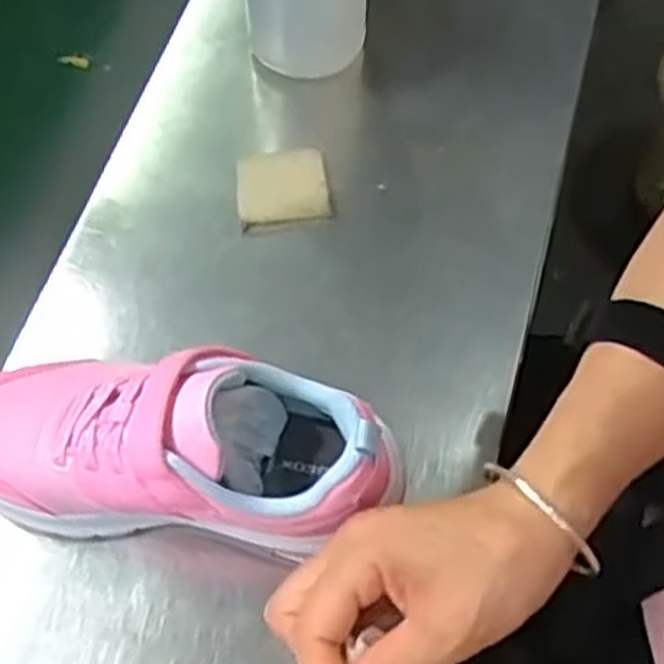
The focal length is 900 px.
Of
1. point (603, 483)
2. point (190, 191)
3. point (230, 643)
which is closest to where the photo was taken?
point (603, 483)

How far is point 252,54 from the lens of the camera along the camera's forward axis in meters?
0.580

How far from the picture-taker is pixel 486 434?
1.592 ft

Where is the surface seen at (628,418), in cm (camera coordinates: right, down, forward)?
(11.9, 3.5, 36.7)

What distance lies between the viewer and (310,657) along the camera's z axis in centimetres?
34.7

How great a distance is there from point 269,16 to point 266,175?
9.5 cm

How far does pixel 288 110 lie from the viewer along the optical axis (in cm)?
56.1

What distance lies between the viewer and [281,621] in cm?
37.4

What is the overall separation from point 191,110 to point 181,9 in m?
0.099

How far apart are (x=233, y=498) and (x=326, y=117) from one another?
28.0cm

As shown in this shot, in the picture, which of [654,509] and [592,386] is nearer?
[592,386]

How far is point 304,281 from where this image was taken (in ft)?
1.739

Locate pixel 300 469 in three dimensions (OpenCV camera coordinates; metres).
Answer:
(-0.015, 0.066, 0.434)

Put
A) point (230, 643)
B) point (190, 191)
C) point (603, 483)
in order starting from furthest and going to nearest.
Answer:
point (190, 191), point (230, 643), point (603, 483)

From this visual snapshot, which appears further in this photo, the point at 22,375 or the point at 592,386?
the point at 22,375

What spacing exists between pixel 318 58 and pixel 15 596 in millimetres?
352

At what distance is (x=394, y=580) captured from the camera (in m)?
0.351

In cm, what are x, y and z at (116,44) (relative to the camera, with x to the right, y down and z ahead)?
(-15.1, -20.2, 62.1)

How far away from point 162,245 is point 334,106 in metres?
0.143

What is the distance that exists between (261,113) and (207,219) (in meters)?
0.081

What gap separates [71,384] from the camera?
0.423 m

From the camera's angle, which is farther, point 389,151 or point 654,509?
point 389,151

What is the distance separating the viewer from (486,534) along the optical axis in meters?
0.350
